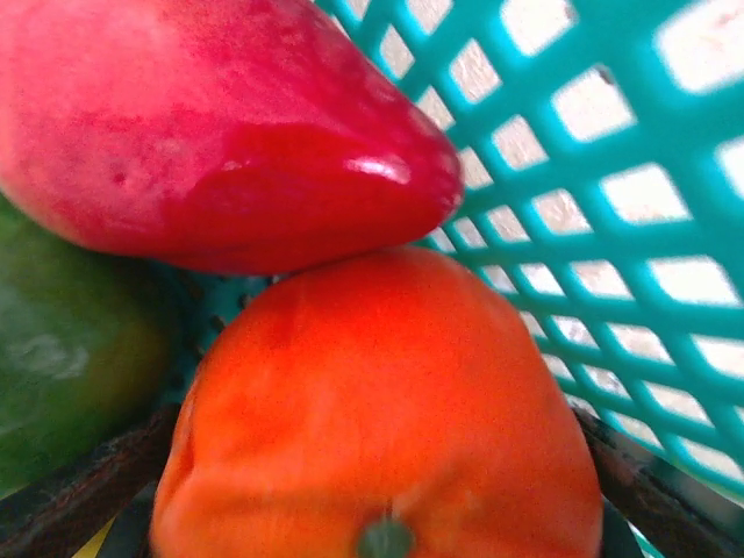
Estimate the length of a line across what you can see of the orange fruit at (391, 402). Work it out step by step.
Real span ~ 6.6 cm
Edge pixels: (184, 402), (565, 402)
Span in the image = 565 - 184 = 381 px
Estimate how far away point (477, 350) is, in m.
0.072
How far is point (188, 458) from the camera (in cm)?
7.0
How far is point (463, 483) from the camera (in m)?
0.063
